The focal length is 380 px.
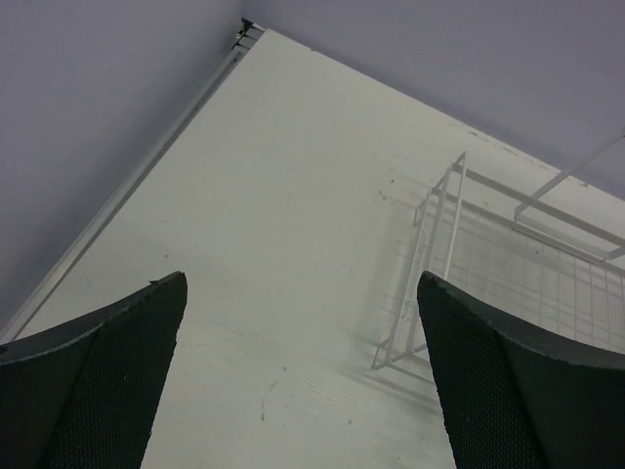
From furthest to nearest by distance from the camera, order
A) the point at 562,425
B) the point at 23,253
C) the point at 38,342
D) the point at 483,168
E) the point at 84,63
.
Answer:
the point at 483,168, the point at 23,253, the point at 84,63, the point at 38,342, the point at 562,425

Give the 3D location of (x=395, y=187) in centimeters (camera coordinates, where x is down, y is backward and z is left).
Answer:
(-7.8, -58.8, -11.9)

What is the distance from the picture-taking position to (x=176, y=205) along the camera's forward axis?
0.489 metres

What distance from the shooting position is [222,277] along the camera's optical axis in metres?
0.460

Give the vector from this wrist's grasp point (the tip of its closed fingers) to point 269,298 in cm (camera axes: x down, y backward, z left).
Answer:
(4.9, -31.4, 5.2)

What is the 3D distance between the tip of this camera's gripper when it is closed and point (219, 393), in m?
0.306

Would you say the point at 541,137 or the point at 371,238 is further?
the point at 541,137

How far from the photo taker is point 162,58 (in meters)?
0.507

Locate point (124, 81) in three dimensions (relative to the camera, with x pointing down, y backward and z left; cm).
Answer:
(-18.8, -45.4, 23.4)

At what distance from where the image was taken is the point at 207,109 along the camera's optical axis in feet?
1.879

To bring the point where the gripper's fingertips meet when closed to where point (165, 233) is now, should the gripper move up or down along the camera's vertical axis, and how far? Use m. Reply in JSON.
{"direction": "up", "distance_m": 0.030}

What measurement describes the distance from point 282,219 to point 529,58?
18.09 inches

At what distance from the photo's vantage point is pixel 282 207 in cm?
52.5

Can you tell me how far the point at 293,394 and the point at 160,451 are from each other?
0.462 feet

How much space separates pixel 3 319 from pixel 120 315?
42.7cm

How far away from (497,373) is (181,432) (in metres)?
0.380

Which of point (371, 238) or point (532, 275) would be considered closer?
point (371, 238)

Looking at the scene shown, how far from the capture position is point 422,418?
43.8 cm

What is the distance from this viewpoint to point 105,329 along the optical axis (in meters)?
0.095

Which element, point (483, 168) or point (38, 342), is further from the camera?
point (483, 168)

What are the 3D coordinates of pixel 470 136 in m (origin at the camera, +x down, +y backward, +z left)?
(-0.183, -0.685, -0.274)

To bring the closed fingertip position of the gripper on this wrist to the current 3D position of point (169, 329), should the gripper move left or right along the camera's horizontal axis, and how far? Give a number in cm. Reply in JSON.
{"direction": "left", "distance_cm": 4.5}

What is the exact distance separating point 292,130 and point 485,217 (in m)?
0.335

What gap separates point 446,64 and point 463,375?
65.0 cm

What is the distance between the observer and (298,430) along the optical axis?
403 mm

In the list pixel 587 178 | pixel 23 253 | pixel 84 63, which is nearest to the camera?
pixel 84 63

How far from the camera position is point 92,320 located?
0.326ft
